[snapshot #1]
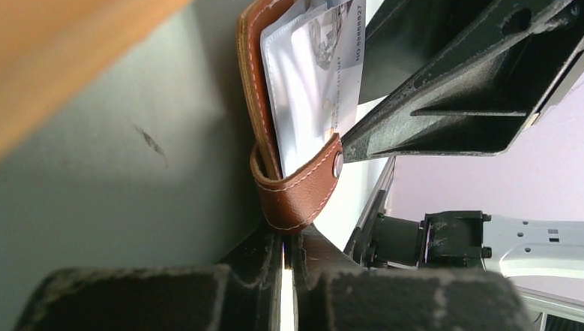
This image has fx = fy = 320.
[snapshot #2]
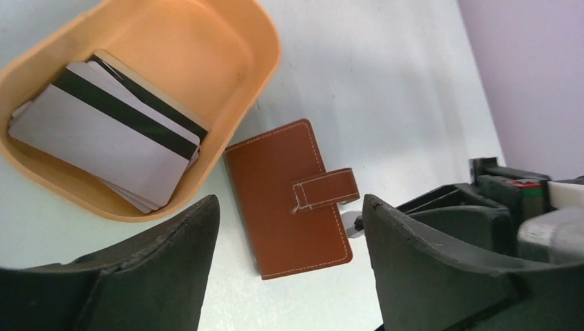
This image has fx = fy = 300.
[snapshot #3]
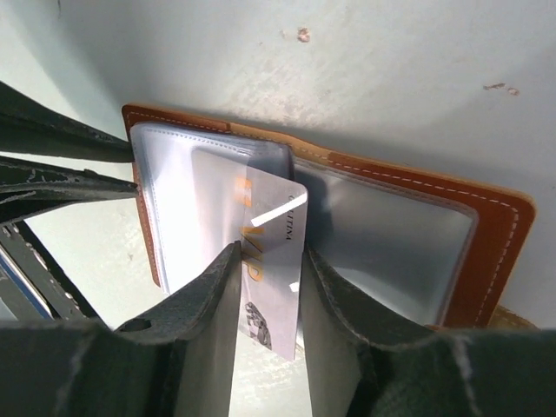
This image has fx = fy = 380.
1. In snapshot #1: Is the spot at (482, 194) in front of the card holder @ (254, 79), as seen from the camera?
no
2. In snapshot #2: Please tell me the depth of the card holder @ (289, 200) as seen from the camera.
It's roughly 0.210 m from the lens.
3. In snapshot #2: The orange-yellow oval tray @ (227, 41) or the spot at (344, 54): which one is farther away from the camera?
The spot at (344, 54), it's more distant.
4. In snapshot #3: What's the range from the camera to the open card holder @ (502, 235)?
Maybe 0.114 m.
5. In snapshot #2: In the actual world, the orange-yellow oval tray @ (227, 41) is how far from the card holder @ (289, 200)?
Roughly 0.148 m.
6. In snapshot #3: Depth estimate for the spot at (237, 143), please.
The camera is 0.136 m from the spot at (237, 143).
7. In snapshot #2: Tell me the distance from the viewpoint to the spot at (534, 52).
Maybe 0.649 m.
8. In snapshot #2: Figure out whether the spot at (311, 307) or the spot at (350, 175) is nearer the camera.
The spot at (350, 175) is in front.
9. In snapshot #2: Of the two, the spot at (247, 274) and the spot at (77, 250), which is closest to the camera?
Pretty sure it's the spot at (77, 250).
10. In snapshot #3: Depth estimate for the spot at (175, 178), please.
Depth: 0.156 m.
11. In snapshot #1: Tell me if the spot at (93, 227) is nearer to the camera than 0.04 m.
no
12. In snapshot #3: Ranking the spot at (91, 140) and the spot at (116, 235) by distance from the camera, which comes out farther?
The spot at (116, 235) is farther.
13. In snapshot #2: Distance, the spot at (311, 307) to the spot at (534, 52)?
Close to 0.750 m.
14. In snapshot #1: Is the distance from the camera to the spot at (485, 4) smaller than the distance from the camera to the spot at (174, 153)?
no
